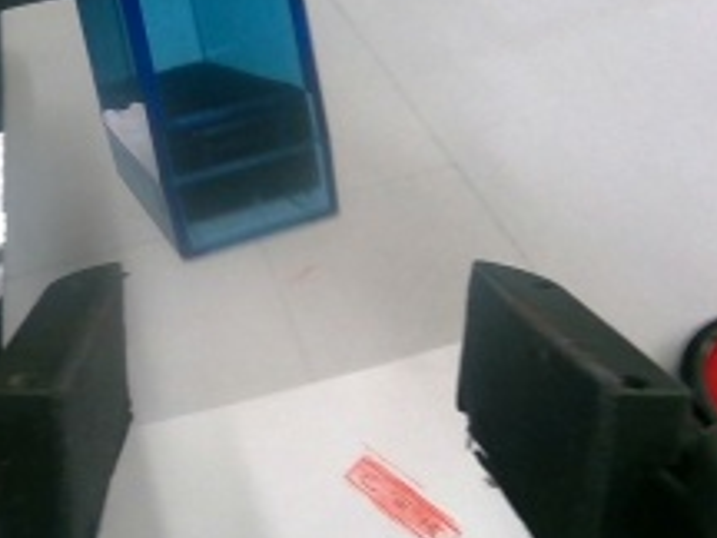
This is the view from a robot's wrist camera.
What's the distance from my viewpoint to the spot at pixel x=506, y=250?
1: 48.2 centimeters 2: 28.6 centimeters
Answer: 2
Kindly provide the distance between the spot at pixel x=602, y=244 and the spot at pixel x=552, y=31.
1: 15.6 centimeters 2: 36.6 centimeters 3: 23.9 centimeters
Answer: 1
From where the camera sits, does the spot at pixel x=482, y=74 lie nearer than the spot at pixel x=134, y=343?
1: No 2: Yes
Answer: 1
Depth comparison between the spot at pixel x=300, y=264 and the spot at pixel x=552, y=31: which is farther?
1: the spot at pixel x=552, y=31 2: the spot at pixel x=300, y=264
Answer: 1
Depth reading at the spot at pixel x=48, y=51?
1: 75.0 centimeters 2: 40.0 centimeters 3: 140.5 centimeters
Answer: 2
What distance is the spot at pixel x=602, y=244 from the camera at?
1: 28.9 centimeters 2: 17.0 centimeters
Answer: 1
